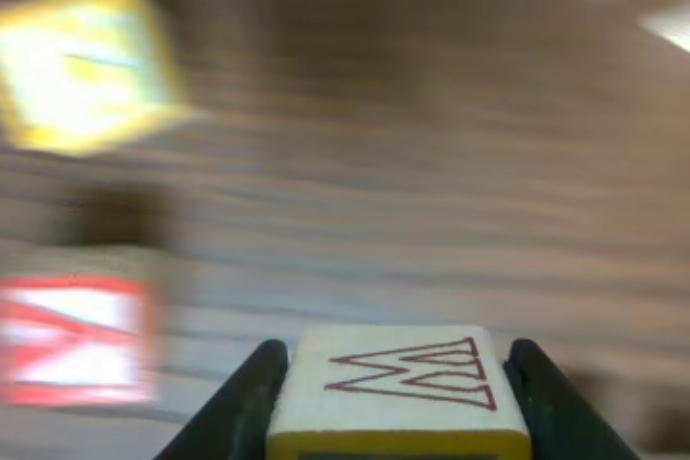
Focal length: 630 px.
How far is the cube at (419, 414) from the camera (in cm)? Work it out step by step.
Actual size ≈ 2.8 cm
Opposite edges: (275, 414), (520, 414)
Size in pixels = 520 − 275 = 245 px
Depth = focal length × actual size / size in pixels = 630 × 2.8 / 245 = 7.2 cm
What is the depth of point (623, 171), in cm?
18.7
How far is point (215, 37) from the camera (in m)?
0.169
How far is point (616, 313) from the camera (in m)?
0.191
